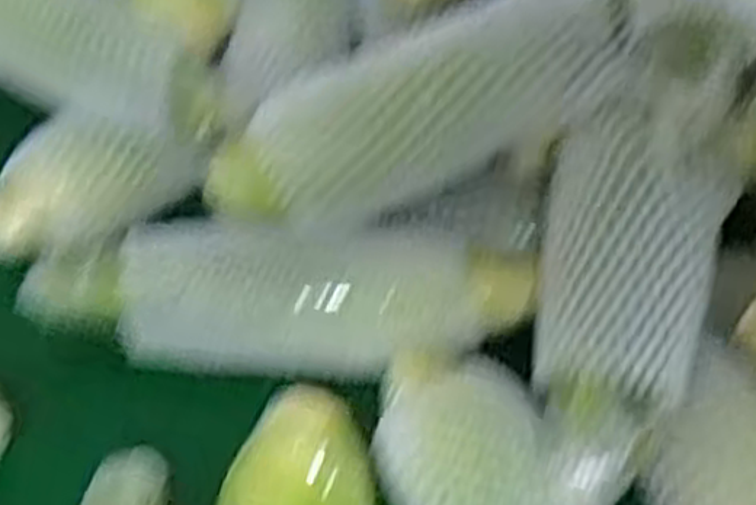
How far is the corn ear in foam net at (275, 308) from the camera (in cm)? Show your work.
Edges: (17, 291), (533, 308)
Physical size ~ 26.3 cm
Size in pixels = sqrt((533 - 17)**2 + (308 - 291)**2) = 516 px
Focal length ~ 1080 px
Distance from the camera = focal length * physical size / size in pixels = 1080 * 26.3 / 516 = 55.0 cm
